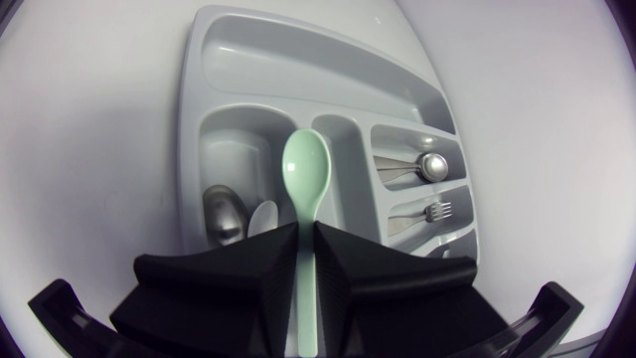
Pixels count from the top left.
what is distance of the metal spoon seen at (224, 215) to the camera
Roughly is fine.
12 cm

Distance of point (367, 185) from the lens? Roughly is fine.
15 cm

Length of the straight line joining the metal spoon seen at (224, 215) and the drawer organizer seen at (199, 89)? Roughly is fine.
7 cm

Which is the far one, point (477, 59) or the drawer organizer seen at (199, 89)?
Point (477, 59)

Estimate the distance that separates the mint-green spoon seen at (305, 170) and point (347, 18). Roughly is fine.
32 cm

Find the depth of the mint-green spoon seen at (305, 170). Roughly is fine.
11 cm

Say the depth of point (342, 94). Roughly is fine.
23 cm

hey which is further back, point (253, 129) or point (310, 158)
Point (253, 129)

